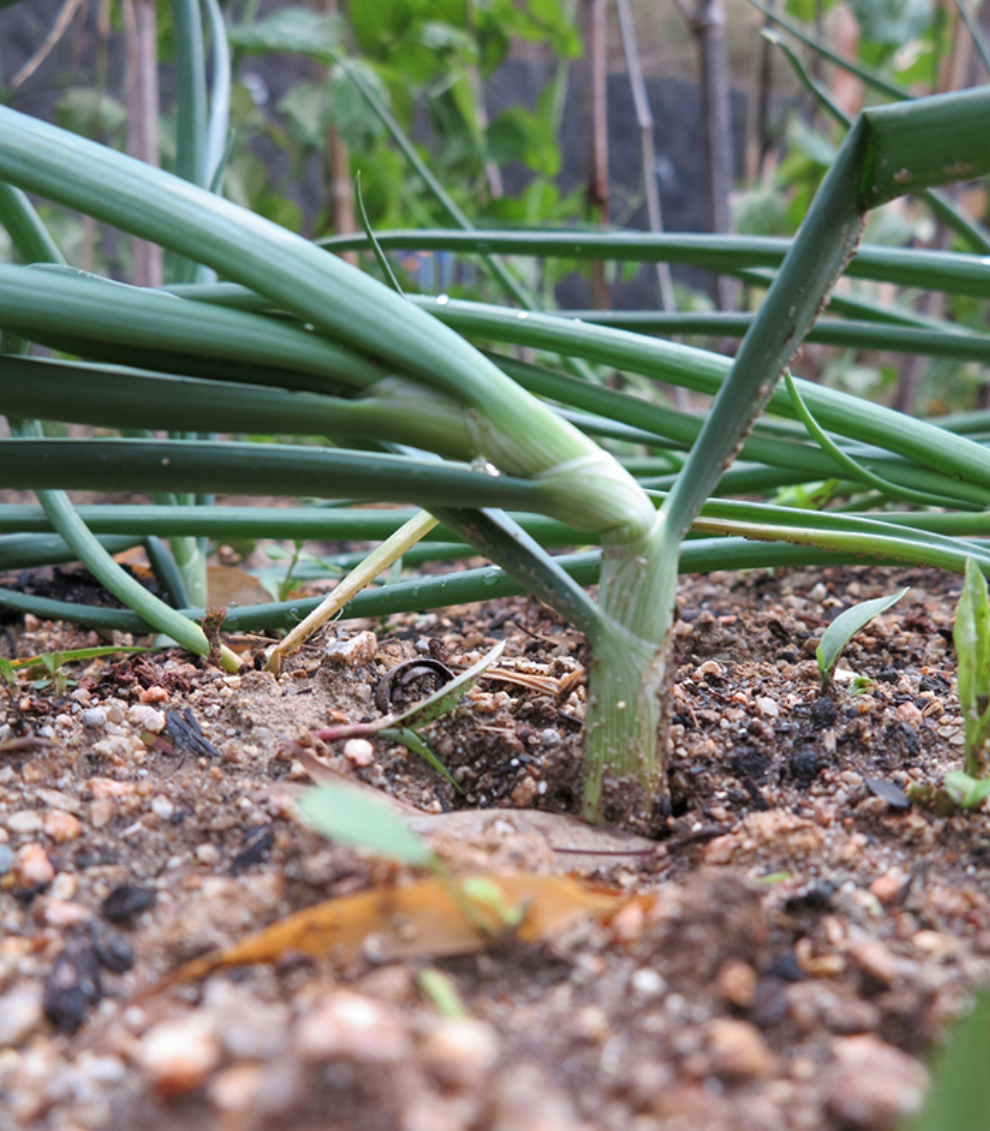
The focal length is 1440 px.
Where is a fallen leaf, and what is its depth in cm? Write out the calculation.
Pixel: (415, 921)
Edge pixels: (156, 988), (622, 895)
Size in pixels = √((622 − 156)² + (988 − 895)²) = 475 px
True size ≈ 6.0 cm
Distance = focal length × true size / size in pixels = 1440 × 6.0 / 475 = 18.2 cm
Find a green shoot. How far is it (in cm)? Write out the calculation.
Pixel: (402, 848)
Edge pixels: (309, 792), (518, 922)
Size in pixels = √((518 − 309)² + (922 − 792)²) = 246 px
True size ≈ 2.9 cm
Distance = focal length × true size / size in pixels = 1440 × 2.9 / 246 = 17.0 cm
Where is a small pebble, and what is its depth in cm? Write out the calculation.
Pixel: (351, 1031)
Edge pixels: (296, 1027), (408, 1035)
Size in pixels = √((408 − 296)² + (1035 − 1027)²) = 112 px
True size ≈ 1.2 cm
Distance = focal length × true size / size in pixels = 1440 × 1.2 / 112 = 15.4 cm
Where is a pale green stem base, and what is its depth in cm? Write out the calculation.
Pixel: (631, 684)
Edge pixels: (622, 823), (656, 518)
Size in pixels = √((656 − 622)² + (823 − 518)²) = 307 px
True size ≈ 4.7 cm
Distance = focal length × true size / size in pixels = 1440 × 4.7 / 307 = 22.0 cm
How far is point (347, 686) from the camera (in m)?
0.280
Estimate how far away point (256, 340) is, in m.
0.193
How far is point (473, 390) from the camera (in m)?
0.199
